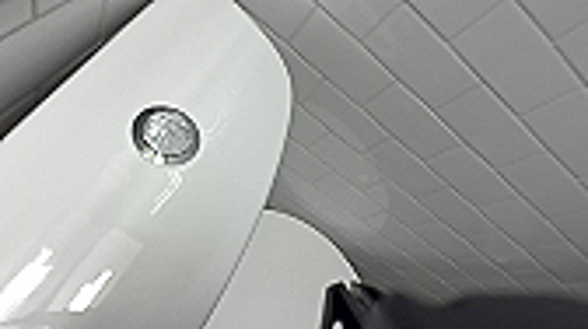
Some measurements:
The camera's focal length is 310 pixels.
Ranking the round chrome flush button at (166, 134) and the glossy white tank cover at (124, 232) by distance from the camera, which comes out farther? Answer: The round chrome flush button
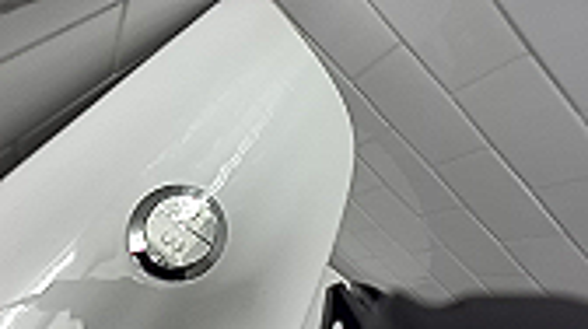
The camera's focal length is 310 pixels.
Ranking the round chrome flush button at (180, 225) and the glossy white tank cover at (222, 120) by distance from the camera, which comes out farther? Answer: The glossy white tank cover
